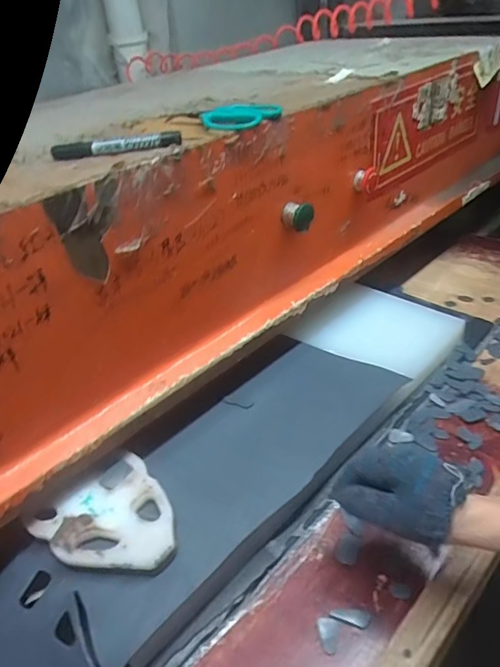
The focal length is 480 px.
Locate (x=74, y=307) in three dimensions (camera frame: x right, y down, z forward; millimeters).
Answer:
(-160, -24, 436)

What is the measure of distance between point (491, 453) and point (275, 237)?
14.65 inches

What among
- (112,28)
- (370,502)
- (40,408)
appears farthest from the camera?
(112,28)

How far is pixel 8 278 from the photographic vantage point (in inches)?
15.07

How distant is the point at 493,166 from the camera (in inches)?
37.42

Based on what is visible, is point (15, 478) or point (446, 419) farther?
point (446, 419)

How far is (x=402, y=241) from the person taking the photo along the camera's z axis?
795 mm

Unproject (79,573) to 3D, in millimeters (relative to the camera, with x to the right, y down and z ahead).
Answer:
(-158, 223, 443)

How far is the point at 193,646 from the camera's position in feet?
1.392

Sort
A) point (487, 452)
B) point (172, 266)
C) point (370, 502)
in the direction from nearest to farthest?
point (370, 502)
point (172, 266)
point (487, 452)

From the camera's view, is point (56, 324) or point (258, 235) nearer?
point (56, 324)

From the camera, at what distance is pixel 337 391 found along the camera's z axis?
618 millimetres

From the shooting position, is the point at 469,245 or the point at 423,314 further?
the point at 469,245

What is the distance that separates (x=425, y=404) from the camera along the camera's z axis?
63.7cm

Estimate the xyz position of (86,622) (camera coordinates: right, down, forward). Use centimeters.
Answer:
(-14.0, 24.7, 40.9)

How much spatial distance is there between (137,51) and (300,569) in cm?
158.3

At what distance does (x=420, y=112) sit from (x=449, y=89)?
0.280 ft

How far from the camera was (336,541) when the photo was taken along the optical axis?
1.632ft

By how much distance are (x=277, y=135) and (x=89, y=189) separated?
23.6cm

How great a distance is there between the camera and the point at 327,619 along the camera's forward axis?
438 millimetres

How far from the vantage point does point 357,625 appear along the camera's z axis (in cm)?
43.4

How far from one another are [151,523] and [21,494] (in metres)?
0.121

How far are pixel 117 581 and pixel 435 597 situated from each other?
28.8cm
